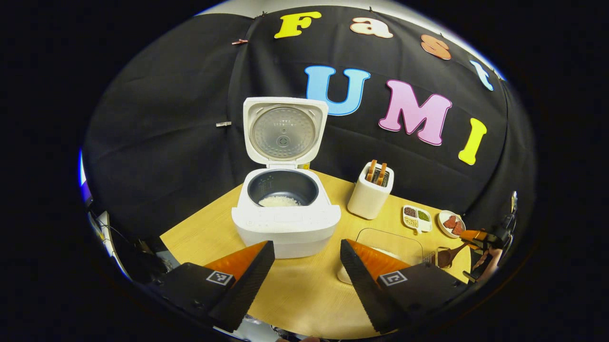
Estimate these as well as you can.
the open rice cooker near (285, 209) distance to camera ... 0.294 meters
camera depth of the surface at (216, 181) ... 0.949 meters
the surface at (324, 257) distance to camera ... 0.370 meters
the surface at (240, 179) depth from viewpoint ... 1.046 meters
nearest to cam (the surface at (215, 212)|the surface at (188, 140)) ... the surface at (215, 212)
the surface at (294, 281) depth from viewpoint ... 0.291 meters
range to the surface at (290, 207) ... 0.301 meters
